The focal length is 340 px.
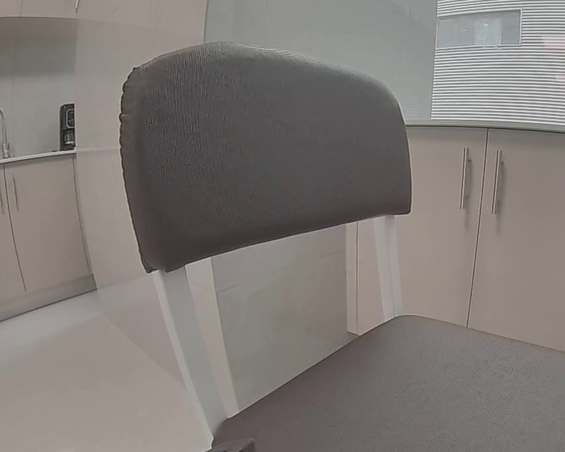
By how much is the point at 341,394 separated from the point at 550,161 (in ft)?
2.19

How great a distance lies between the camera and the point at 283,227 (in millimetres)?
364

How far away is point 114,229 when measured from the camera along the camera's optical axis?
4.061 feet

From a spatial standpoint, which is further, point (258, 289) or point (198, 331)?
point (258, 289)

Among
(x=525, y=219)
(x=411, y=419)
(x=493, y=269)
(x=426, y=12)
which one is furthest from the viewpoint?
(x=426, y=12)

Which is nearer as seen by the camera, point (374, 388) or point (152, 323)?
point (374, 388)

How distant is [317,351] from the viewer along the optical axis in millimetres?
1016

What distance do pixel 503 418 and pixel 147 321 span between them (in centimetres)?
116.1

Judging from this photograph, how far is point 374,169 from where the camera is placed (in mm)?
443

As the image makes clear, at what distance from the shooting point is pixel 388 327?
46.6 centimetres

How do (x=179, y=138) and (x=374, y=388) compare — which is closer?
(x=179, y=138)

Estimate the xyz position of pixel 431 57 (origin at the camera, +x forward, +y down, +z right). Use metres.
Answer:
(1.257, -0.709, 0.551)

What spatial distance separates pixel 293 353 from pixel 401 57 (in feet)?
3.40

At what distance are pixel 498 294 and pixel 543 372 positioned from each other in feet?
1.58

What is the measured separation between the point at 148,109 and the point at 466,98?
1324 mm

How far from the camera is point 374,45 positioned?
3.309 ft

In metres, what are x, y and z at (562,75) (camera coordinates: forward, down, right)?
(0.925, -0.605, 0.942)

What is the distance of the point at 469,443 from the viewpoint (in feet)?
0.74

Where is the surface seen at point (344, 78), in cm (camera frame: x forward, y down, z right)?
(41.5, -18.4, 6.7)

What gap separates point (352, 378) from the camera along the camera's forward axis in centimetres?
35.9

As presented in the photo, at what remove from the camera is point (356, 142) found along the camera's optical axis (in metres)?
0.42

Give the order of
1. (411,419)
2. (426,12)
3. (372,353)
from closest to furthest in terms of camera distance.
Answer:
1. (411,419)
2. (372,353)
3. (426,12)

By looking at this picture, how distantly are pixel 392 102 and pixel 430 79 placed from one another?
100.4 centimetres
